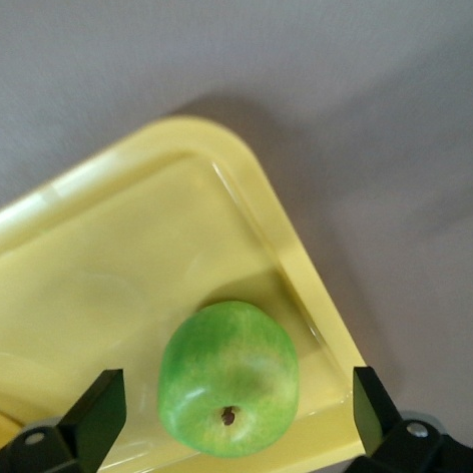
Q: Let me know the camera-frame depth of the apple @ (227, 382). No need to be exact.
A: It's about 20 centimeters away.
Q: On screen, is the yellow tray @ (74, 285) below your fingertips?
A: No.
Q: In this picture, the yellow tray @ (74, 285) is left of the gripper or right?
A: Easy: left.
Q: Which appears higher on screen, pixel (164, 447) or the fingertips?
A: In the frame, the fingertips appear higher than pixel (164, 447).
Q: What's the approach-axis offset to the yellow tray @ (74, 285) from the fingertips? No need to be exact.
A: Still 8 centimeters.
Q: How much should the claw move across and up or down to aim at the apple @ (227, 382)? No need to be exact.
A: The move is 1 centimeter left and 2 centimeters down.
